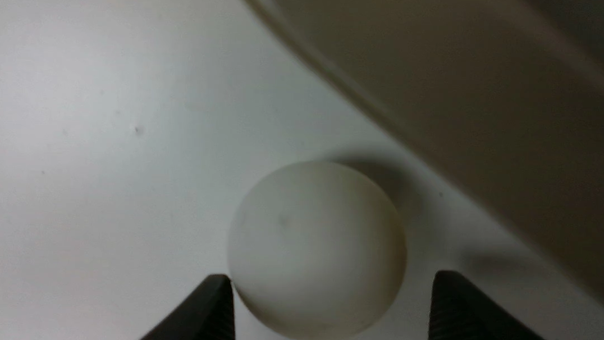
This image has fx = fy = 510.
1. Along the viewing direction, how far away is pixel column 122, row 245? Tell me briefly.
From the viewpoint of this photo, pixel column 122, row 245 is 13.3 centimeters away.
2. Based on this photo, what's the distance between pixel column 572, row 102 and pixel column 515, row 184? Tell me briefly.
The estimated distance from pixel column 515, row 184 to pixel column 572, row 102 is 2.4 centimeters.
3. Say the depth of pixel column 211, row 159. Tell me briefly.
Pixel column 211, row 159 appears at a camera distance of 12.9 centimeters.
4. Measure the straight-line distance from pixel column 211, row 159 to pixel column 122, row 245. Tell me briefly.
The distance separating pixel column 211, row 159 and pixel column 122, row 245 is roughly 3.3 centimeters.
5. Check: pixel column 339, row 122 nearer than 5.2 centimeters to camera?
no
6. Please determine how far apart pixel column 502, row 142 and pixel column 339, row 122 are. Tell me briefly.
Pixel column 339, row 122 lies at a distance from pixel column 502, row 142 of about 4.1 centimeters.
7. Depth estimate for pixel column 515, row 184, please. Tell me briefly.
Pixel column 515, row 184 has a depth from the camera of 12.8 centimeters.
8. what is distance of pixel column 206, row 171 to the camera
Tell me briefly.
In this image, the depth of pixel column 206, row 171 is roughly 13.0 centimeters.
